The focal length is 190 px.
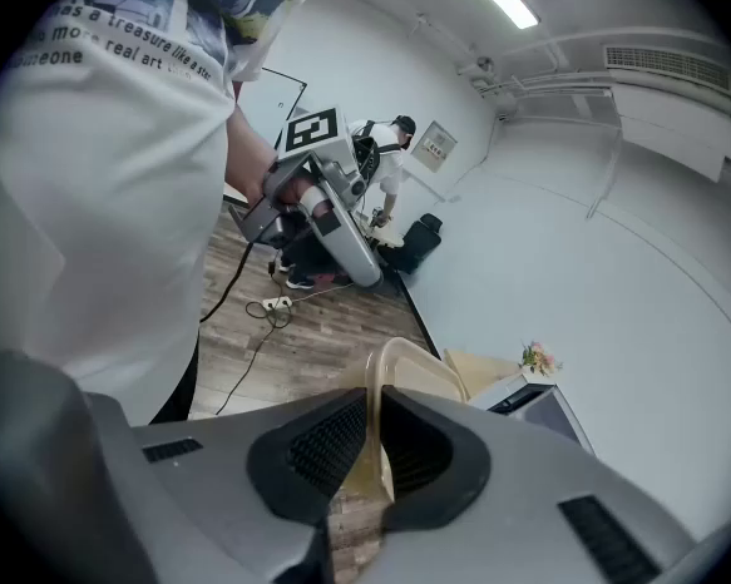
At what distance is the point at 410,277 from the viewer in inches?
105.58

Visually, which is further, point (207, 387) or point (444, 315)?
point (444, 315)

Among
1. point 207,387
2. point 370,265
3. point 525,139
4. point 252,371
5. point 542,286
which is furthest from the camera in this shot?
point 525,139

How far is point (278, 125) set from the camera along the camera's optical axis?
5.351 feet

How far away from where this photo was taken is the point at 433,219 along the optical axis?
2.378 meters

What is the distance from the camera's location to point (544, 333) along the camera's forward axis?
3.484ft

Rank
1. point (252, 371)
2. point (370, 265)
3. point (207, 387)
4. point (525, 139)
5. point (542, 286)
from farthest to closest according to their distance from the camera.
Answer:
1. point (525, 139)
2. point (542, 286)
3. point (252, 371)
4. point (207, 387)
5. point (370, 265)

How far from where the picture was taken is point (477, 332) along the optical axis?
1.576 metres

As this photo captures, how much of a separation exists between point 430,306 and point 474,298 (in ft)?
1.892

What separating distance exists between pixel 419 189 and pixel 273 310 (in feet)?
7.518

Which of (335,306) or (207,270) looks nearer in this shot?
(207,270)

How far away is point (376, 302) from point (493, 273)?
4.130 feet

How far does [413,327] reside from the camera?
2168mm

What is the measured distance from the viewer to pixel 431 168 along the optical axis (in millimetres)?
2155

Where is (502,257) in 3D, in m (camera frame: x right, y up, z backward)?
(1.309, 0.335, -1.562)

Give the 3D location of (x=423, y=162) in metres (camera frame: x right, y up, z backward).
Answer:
(0.723, 1.671, -2.096)

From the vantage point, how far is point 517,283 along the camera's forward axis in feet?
4.490

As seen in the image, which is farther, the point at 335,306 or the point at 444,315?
the point at 444,315

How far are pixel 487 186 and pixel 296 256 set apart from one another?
2.645 meters

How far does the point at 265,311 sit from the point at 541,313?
2059mm

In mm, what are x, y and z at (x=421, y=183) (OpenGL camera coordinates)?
(743, 1457, -2276)

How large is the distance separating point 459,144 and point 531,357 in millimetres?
2644

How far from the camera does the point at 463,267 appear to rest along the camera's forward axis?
1944mm
